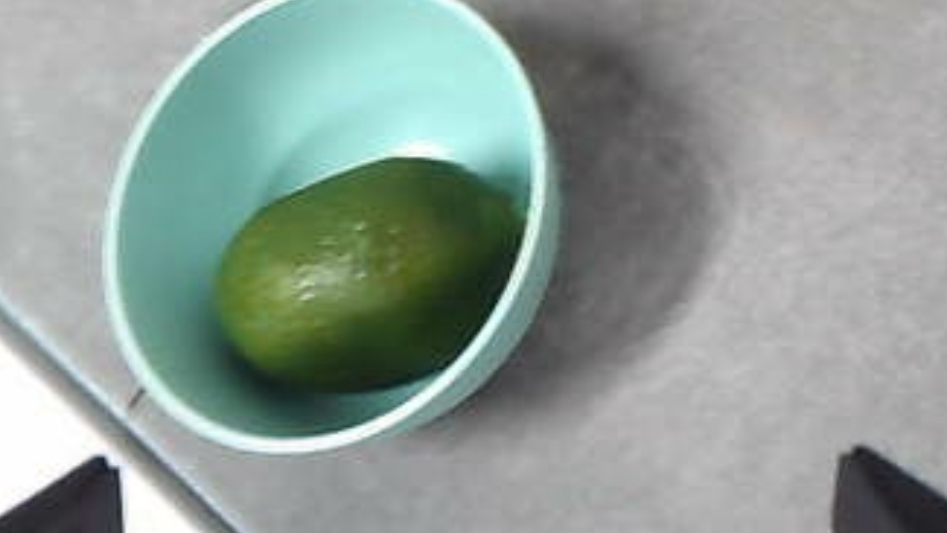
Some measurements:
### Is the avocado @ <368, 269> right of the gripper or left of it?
left

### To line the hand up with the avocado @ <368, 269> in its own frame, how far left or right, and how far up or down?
left by 1.0 inches, then down by 2.4 inches

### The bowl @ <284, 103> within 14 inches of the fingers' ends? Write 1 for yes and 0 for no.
1

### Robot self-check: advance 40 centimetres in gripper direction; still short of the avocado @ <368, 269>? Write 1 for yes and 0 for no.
0

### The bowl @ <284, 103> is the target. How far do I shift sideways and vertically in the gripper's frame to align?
left by 2.1 inches, then down by 1.6 inches

